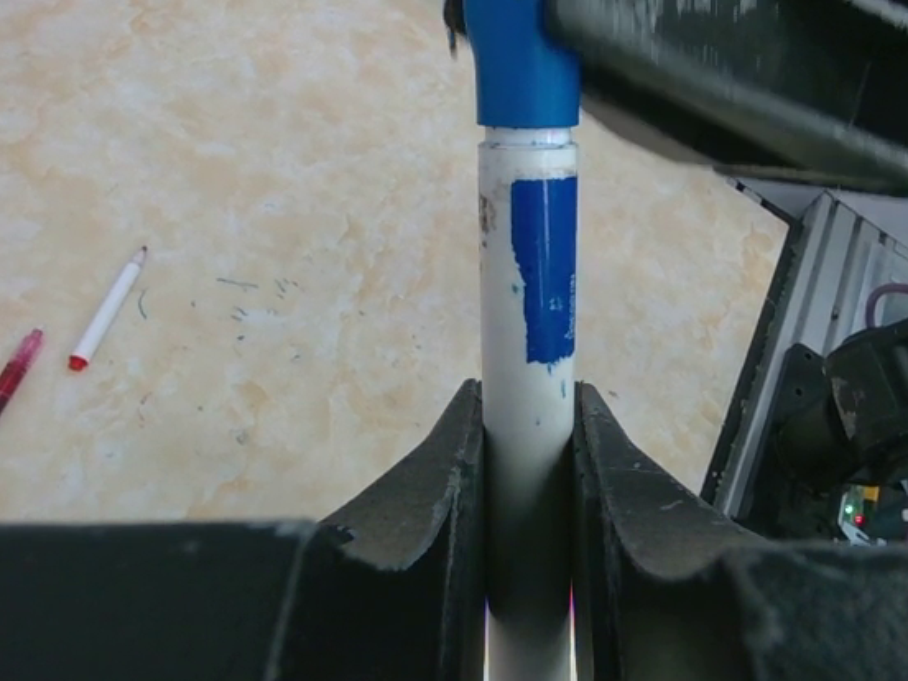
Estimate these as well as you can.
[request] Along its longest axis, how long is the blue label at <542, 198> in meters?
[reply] 0.027 metres
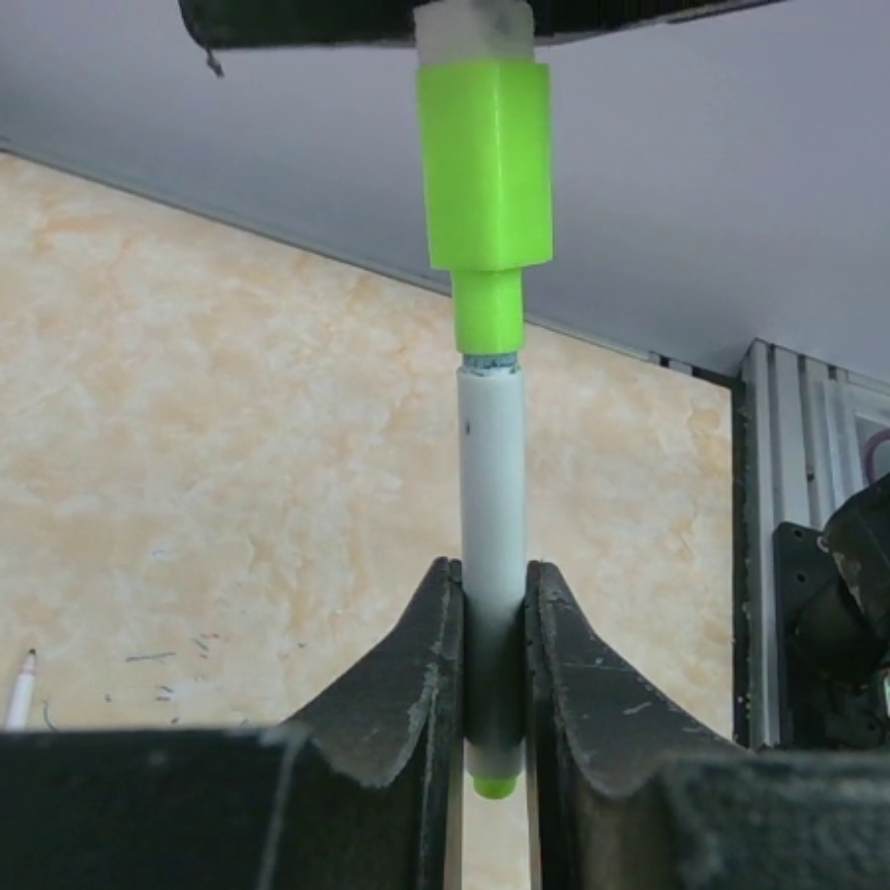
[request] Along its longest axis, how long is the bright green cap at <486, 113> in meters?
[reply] 0.034 metres
